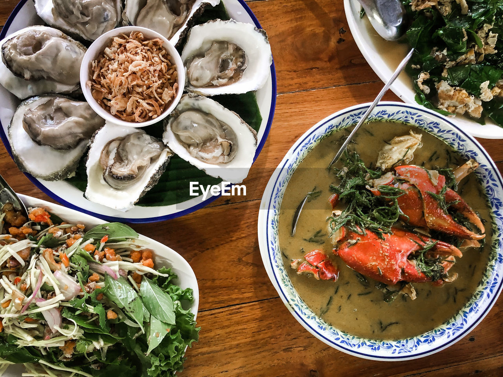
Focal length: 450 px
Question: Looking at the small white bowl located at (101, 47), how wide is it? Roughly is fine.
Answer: About 94 millimeters.

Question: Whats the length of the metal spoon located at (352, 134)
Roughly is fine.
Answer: Roughly 211 millimeters.

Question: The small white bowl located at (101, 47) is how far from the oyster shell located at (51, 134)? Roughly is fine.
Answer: About 92 millimeters, straight-line.

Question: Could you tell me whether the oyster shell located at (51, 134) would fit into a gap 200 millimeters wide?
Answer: Yes

